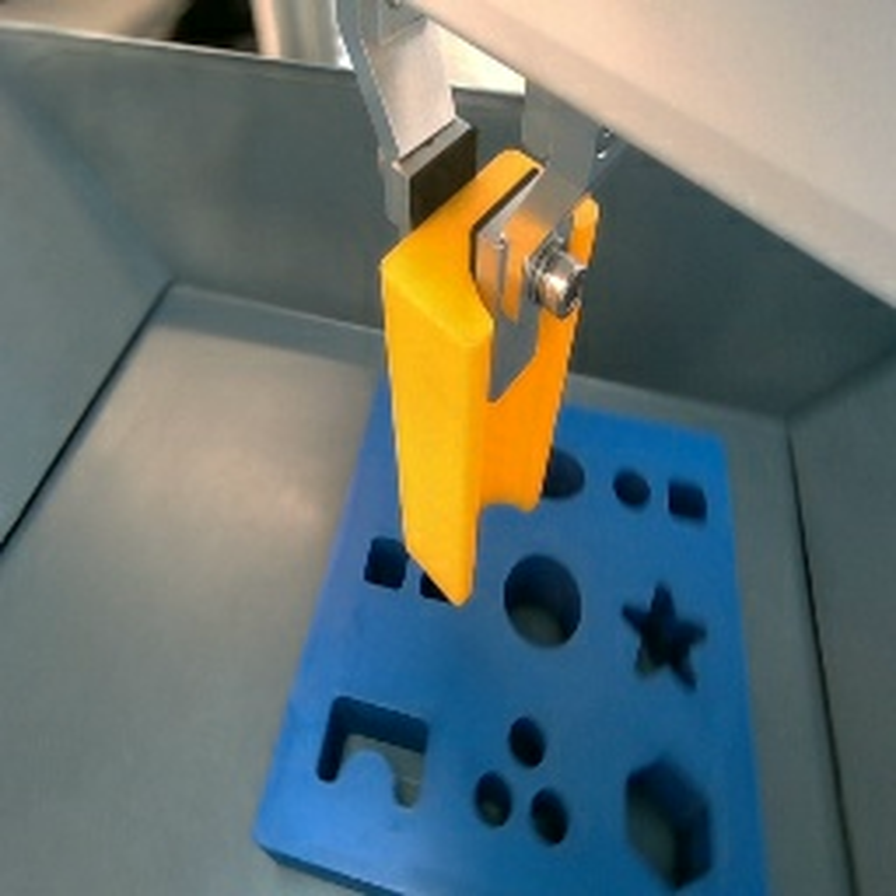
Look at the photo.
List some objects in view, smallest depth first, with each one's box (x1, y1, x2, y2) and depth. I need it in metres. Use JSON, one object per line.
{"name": "blue shape sorting board", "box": [256, 388, 766, 896], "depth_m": 0.270}
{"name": "gray metal bin", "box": [0, 28, 896, 896], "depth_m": 0.479}

